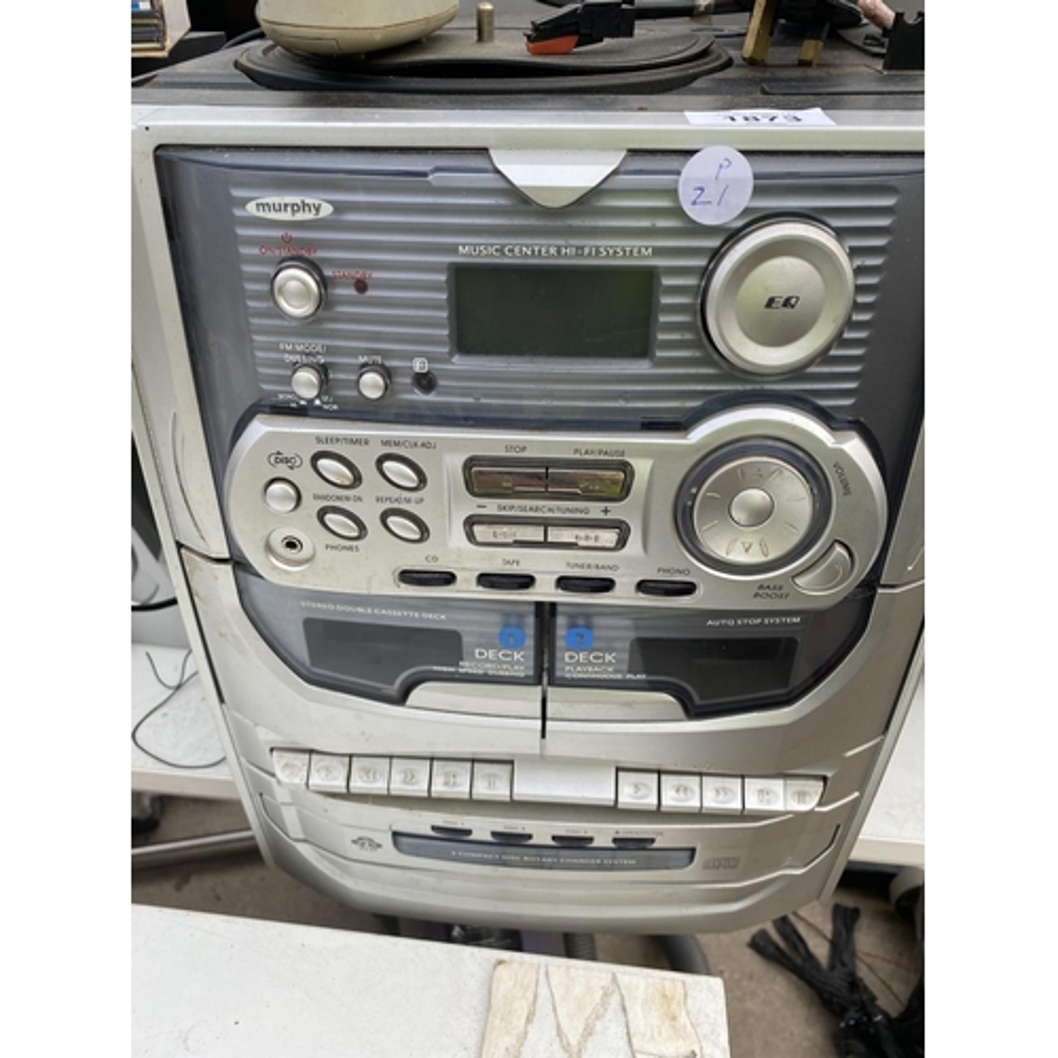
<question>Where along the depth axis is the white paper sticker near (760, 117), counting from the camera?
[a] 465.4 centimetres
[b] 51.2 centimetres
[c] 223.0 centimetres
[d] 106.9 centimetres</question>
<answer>b</answer>
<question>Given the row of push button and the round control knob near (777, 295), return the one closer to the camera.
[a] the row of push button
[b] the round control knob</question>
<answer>b</answer>
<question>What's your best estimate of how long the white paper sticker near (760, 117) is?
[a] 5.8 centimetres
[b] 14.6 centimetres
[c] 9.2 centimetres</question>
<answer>a</answer>
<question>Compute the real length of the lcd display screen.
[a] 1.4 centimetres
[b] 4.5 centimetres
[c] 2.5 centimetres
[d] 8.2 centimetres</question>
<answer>d</answer>
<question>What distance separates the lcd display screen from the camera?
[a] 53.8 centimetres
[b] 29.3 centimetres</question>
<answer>a</answer>
